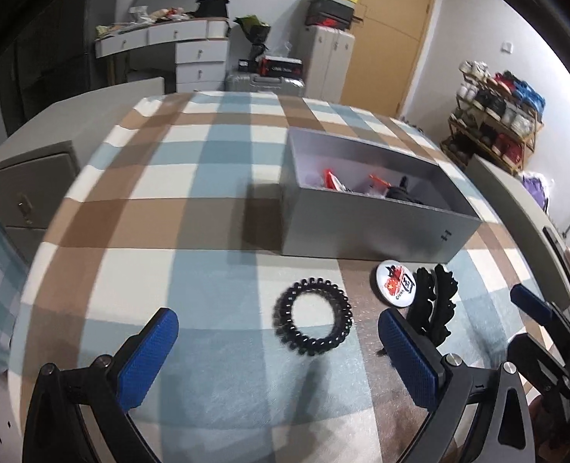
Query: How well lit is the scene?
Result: It is brightly and fairly evenly lit.
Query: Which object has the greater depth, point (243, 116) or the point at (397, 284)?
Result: point (243, 116)
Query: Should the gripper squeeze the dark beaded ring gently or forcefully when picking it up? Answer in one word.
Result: Gently
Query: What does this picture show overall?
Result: A two-fingered gripper with blue pads reaches over a table with a striped cloth, where a grey open box and a few small items sit in a cluttered room.
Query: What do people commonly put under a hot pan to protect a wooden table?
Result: A trivet
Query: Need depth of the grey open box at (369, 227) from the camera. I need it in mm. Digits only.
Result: 161
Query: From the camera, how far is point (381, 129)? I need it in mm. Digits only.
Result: 467
